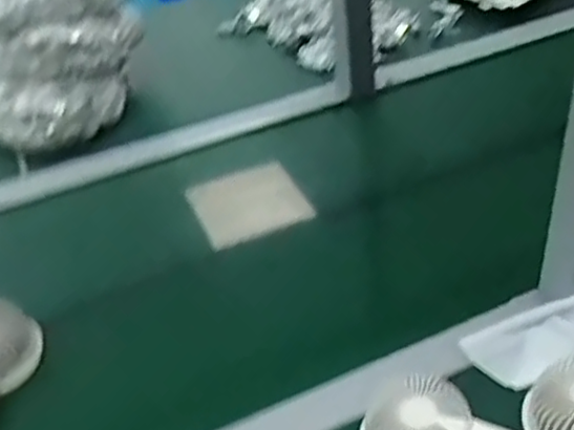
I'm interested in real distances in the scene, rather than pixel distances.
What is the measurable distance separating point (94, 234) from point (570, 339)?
83.0cm

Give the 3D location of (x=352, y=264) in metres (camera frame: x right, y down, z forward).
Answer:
(0.101, 0.077, 1.088)

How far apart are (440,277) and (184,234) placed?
1.551 ft

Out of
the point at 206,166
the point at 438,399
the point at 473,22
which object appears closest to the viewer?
the point at 438,399

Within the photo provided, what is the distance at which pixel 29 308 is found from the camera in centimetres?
118.1

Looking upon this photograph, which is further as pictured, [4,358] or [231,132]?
[231,132]

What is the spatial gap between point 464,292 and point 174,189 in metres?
0.515

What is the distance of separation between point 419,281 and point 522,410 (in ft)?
1.708

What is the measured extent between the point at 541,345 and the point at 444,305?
48.1 centimetres

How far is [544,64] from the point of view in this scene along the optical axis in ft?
2.948

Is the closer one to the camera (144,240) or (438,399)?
(438,399)

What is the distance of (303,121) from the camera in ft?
3.241

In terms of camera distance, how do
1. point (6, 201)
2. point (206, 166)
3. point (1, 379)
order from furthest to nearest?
1. point (206, 166)
2. point (6, 201)
3. point (1, 379)

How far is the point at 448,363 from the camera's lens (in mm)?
606

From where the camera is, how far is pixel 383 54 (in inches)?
39.90

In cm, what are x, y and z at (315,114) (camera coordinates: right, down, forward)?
(4.0, -13.5, 97.2)

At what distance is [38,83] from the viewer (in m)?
0.899

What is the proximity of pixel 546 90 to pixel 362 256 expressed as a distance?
0.361 m

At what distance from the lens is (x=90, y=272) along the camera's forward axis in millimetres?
1210

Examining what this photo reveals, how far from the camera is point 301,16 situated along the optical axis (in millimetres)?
1058

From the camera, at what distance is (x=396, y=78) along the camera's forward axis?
97.6 centimetres

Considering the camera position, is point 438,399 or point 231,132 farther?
point 231,132

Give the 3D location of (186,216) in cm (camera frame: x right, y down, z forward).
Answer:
(-17.3, 0.4, 126.5)
